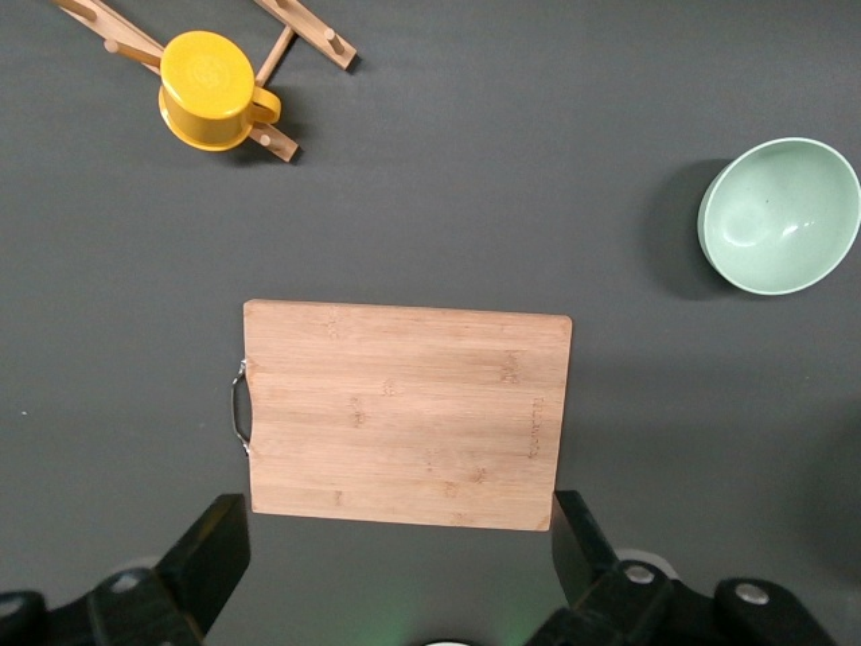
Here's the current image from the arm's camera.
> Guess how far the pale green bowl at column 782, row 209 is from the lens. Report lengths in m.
0.490 metres.
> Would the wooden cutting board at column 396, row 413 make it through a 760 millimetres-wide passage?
Yes.
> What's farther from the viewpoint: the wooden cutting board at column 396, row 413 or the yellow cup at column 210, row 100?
The wooden cutting board.
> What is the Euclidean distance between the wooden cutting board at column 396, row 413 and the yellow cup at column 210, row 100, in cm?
33.0 centimetres.
